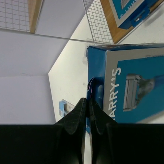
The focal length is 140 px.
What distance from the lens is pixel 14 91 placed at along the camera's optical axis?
983 mm

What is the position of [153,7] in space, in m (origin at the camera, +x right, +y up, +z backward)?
(0.156, 0.163, -0.303)

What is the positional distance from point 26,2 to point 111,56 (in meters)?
0.28

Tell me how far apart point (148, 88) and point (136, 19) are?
0.21 meters

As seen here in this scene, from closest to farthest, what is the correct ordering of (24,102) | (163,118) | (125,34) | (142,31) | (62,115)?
(163,118) < (142,31) < (125,34) < (62,115) < (24,102)

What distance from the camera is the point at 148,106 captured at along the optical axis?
19.0 centimetres

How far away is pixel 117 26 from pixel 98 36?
0.524 ft

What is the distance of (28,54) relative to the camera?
794 mm

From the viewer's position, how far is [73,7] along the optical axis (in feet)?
1.77

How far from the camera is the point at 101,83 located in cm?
14.3

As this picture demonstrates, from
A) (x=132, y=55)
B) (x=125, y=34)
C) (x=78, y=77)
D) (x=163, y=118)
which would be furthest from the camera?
(x=78, y=77)

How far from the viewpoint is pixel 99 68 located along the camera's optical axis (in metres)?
0.14

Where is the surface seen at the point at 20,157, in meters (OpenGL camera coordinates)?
(-0.012, -0.015, -0.030)

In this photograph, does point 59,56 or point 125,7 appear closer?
point 125,7

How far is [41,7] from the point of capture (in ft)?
0.86

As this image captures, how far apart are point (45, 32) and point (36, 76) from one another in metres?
0.51

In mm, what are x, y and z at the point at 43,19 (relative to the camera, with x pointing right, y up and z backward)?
(-151, 247, -568)

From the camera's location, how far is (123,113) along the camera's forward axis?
16.9 centimetres

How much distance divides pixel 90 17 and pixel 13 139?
1.873ft

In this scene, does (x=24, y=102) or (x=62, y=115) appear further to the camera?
(x=24, y=102)

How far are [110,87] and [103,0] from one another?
1.327ft

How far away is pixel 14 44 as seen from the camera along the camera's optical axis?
68.2 cm

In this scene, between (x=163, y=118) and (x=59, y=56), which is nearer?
(x=163, y=118)
